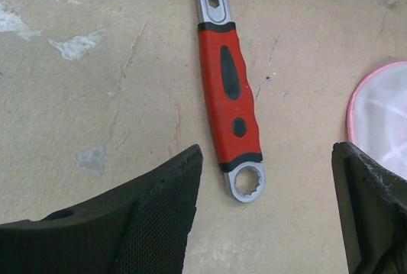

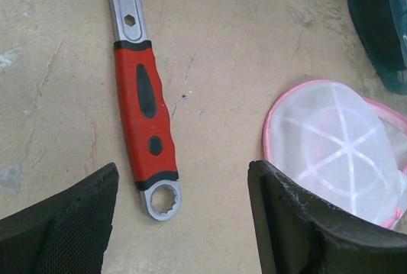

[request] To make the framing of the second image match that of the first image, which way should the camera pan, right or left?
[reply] left
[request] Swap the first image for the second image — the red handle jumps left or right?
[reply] left
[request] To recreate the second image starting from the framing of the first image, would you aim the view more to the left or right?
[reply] right
